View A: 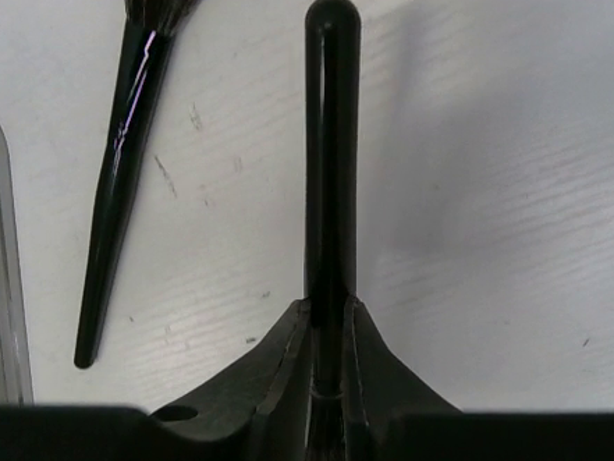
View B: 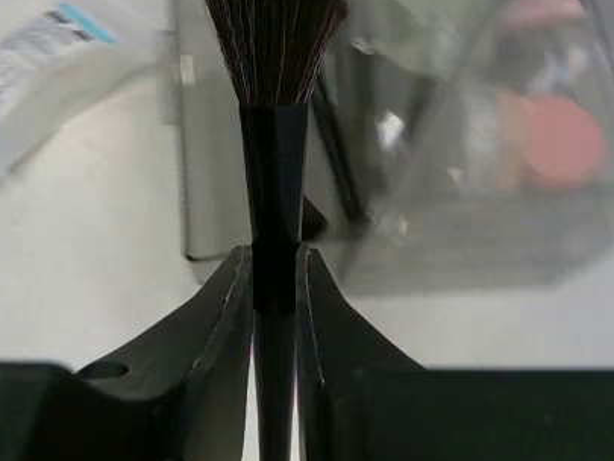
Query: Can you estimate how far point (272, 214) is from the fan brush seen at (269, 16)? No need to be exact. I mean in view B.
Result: 4cm
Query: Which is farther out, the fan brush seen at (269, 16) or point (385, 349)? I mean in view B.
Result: the fan brush seen at (269, 16)
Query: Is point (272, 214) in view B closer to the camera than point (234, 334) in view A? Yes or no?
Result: yes
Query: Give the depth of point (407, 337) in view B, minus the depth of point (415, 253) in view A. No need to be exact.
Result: 23cm
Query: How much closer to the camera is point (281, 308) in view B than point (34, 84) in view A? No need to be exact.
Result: 6cm
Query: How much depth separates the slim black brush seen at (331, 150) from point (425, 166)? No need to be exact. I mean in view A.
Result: 4cm
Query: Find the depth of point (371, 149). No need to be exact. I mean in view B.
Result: 30cm
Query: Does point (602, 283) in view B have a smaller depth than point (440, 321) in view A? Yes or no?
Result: no
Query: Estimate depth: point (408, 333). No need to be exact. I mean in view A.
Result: 19cm
